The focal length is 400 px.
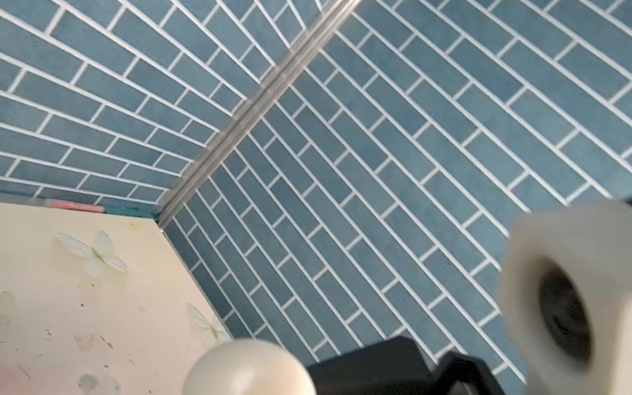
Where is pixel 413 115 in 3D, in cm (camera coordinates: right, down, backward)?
(15.7, -12.7, -73.0)

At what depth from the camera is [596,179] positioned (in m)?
0.656

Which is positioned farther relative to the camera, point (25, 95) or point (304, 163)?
point (304, 163)

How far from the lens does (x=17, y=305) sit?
387mm

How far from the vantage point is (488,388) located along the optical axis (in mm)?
143

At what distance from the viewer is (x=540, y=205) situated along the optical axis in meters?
0.670

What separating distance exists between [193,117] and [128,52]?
203 millimetres

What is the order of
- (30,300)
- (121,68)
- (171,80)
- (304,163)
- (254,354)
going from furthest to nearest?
1. (304,163)
2. (171,80)
3. (121,68)
4. (30,300)
5. (254,354)

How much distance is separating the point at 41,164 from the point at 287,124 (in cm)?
44.2

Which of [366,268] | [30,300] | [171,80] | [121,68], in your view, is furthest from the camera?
[366,268]

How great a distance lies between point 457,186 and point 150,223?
56.1cm

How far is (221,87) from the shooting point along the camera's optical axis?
703mm

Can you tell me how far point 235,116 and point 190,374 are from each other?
0.767m

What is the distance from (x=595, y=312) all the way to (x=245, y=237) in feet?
2.420

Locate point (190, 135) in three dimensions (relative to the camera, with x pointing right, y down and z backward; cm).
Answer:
(-24.5, -10.8, -73.3)

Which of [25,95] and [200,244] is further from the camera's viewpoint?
[200,244]

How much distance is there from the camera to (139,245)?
0.666 meters

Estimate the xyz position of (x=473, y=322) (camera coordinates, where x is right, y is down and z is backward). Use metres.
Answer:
(0.239, 0.187, -0.675)

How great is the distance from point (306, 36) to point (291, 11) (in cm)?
7.8

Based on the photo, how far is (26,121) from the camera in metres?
0.460

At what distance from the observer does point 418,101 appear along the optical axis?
73.1cm

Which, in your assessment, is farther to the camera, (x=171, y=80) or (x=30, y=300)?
(x=171, y=80)

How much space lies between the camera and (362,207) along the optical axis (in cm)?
73.7
